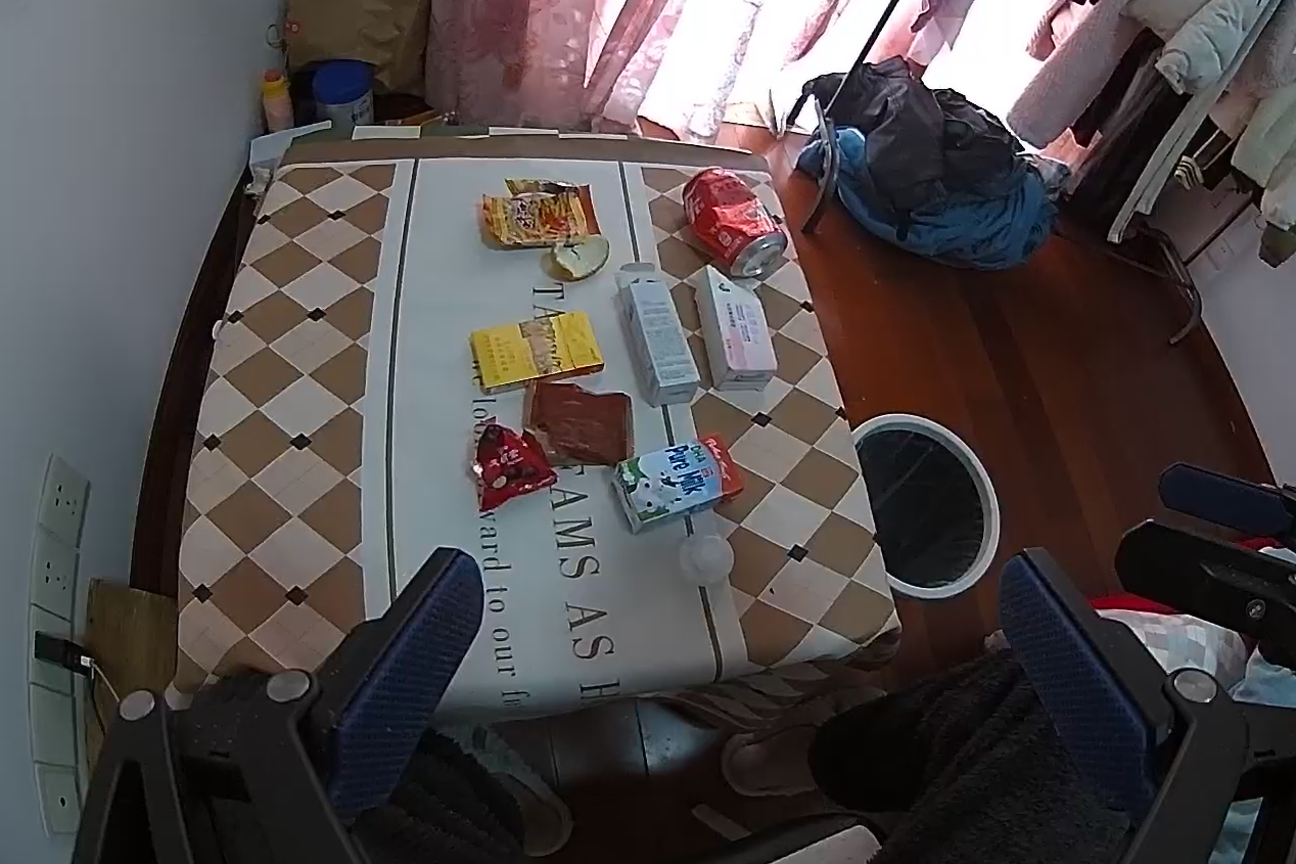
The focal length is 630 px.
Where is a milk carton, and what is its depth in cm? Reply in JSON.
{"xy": [678, 485], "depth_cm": 45.1}
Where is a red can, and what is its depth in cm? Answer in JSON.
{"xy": [734, 221], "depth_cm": 58.8}
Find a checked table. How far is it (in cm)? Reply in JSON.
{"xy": [305, 393], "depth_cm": 41.7}
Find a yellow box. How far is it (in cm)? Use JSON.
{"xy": [535, 349], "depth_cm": 49.6}
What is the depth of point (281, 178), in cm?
50.9
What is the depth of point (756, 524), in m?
0.491
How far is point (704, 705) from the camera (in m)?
0.721
